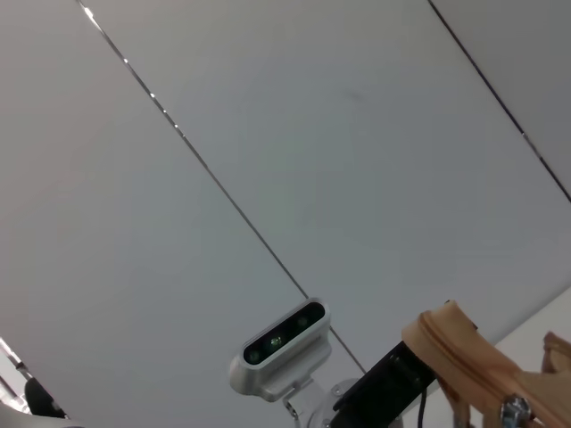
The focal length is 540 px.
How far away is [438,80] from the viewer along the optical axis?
0.801 meters

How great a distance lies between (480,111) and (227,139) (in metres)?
0.376

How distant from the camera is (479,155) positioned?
2.663 feet

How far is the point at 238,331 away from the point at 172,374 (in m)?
0.117

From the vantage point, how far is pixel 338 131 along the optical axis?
80.0 centimetres

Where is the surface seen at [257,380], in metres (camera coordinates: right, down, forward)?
(-0.027, 0.130, 0.428)

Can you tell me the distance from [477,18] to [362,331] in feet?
1.562

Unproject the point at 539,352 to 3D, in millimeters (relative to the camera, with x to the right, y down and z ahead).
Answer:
(333, 185, 732)

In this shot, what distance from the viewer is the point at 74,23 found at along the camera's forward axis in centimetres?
77.4

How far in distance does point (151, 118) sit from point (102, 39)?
12.8cm

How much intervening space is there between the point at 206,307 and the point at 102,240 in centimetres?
18.2

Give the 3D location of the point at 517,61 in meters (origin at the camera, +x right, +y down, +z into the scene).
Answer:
(0.307, -0.209, 0.739)

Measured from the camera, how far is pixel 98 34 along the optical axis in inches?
30.57

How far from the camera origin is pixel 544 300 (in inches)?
32.69

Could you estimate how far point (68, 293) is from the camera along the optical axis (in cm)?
80.0

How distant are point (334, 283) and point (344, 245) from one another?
0.059m

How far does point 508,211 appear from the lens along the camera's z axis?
819 mm

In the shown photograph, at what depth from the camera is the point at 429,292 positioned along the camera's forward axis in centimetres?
82.3
